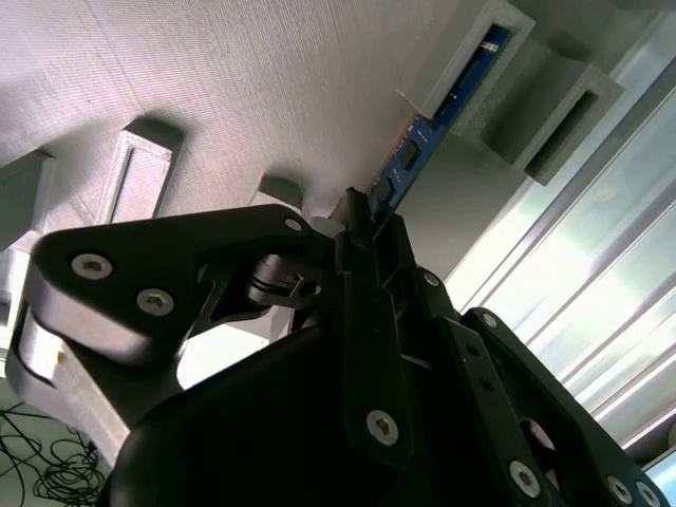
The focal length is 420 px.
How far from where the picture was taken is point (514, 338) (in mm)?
117

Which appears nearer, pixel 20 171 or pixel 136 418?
pixel 136 418

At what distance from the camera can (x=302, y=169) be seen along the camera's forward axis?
6.07 inches

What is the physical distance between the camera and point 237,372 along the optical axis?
0.073 meters

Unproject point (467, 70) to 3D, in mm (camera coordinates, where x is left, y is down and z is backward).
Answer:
(-37, -51, -117)

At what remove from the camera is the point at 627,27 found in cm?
13.7

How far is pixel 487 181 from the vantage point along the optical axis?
0.524 feet

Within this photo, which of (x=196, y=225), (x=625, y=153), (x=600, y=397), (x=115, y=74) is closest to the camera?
(x=196, y=225)

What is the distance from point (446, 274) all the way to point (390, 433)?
125mm

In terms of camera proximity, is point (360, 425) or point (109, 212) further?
point (109, 212)

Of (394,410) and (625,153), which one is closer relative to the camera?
(394,410)

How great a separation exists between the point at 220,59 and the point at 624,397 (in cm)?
27.5

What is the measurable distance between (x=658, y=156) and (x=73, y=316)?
0.202 metres

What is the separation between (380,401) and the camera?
2.79 inches

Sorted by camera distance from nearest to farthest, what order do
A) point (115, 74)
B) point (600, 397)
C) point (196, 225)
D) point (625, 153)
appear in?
point (196, 225), point (115, 74), point (625, 153), point (600, 397)

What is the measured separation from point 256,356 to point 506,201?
0.125 m

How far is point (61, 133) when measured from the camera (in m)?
0.144

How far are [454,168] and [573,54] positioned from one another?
2.06 inches

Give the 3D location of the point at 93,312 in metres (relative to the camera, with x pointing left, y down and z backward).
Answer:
(0.039, 0.010, -0.067)

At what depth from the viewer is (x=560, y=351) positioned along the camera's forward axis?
0.219 metres

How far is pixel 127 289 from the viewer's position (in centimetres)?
7.3

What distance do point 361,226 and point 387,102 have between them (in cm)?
4.6

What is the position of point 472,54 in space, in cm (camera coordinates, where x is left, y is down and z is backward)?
(-3.8, -5.4, -11.5)
